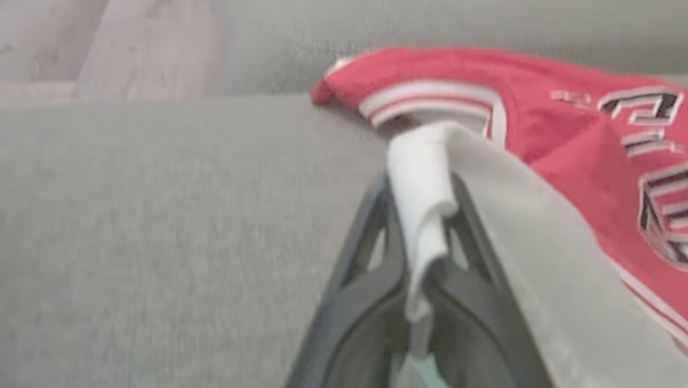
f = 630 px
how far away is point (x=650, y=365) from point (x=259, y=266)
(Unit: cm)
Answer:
14.1
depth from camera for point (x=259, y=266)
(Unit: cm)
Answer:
23.1
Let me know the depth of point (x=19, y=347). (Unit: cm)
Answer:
20.2
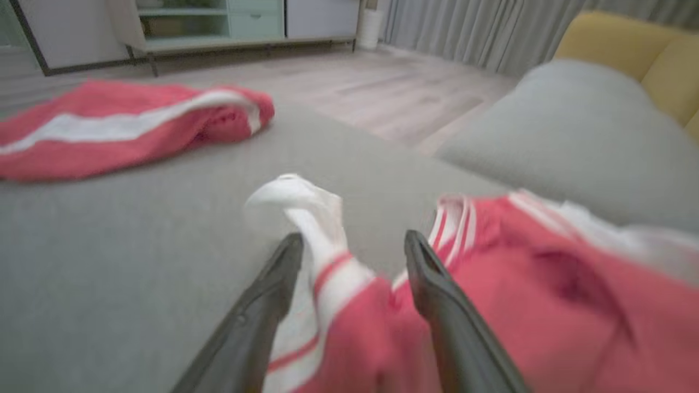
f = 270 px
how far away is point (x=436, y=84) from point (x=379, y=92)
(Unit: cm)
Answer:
63.7
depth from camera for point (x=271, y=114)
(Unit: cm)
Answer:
33.0
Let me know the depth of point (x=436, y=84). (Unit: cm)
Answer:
214.1
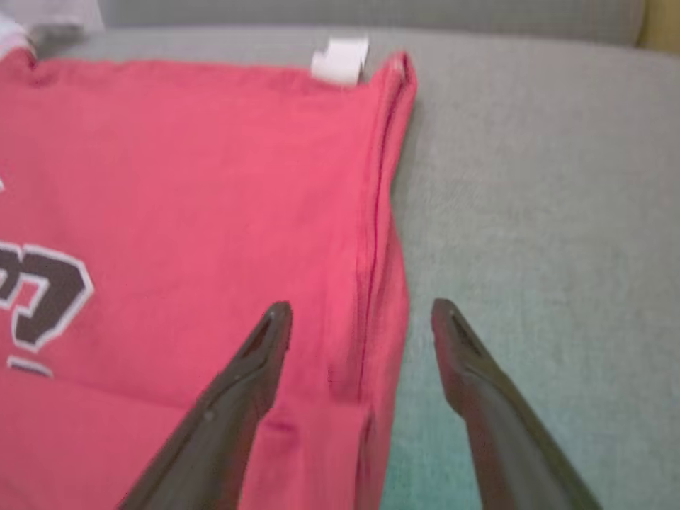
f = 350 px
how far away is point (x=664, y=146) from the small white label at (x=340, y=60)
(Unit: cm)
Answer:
21.4
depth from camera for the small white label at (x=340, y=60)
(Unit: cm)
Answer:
25.2
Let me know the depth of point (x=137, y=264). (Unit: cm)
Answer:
18.6
